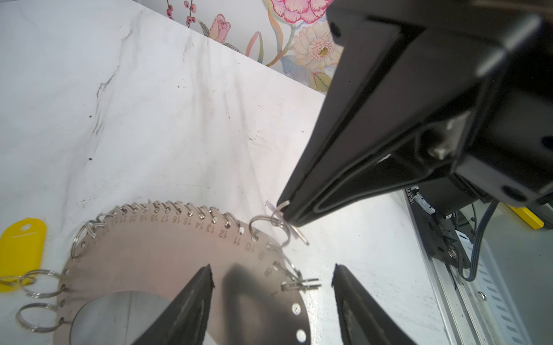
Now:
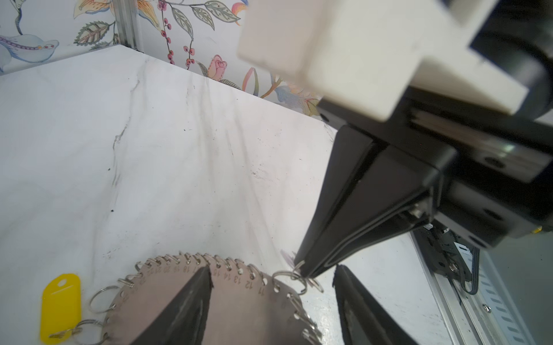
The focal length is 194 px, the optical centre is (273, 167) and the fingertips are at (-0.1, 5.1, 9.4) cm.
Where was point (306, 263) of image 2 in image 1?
[291, 204]
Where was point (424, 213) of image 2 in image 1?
[449, 154]
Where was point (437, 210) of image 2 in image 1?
[467, 152]
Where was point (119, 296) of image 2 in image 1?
[79, 246]
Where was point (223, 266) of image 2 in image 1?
[195, 214]
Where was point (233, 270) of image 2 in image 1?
[206, 218]
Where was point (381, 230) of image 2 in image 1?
[387, 175]
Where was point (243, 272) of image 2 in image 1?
[217, 220]
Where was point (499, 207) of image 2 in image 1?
out of view
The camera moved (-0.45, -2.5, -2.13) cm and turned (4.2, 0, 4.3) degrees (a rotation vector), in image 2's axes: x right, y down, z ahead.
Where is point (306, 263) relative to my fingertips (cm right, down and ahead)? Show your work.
In image 1: (291, 204)
Lens distortion: small, but non-square pixels can throw off triangulation
Depth ≈ 10.8 cm
Right of the camera ≈ 1.8 cm
Down from the camera ≈ 5.0 cm
From the fingertips = (right, down, depth) - fingertips = (1.8, 5.0, 10.8) - (-0.1, 5.1, 9.4) = (1.9, -0.1, 1.4) cm
Is that point where the fingertips would close? maybe
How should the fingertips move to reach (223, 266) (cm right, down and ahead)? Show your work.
In image 1: (195, 214)
Lens distortion: small, but non-square pixels can throw off triangulation
Depth ≈ 14.5 cm
Right of the camera ≈ -3.7 cm
Down from the camera ≈ 6.9 cm
From the fingertips = (right, down, depth) - fingertips = (-3.7, 6.9, 14.5) - (-0.1, 5.1, 9.4) = (-3.6, 1.8, 5.1) cm
Is that point where the fingertips would close? no
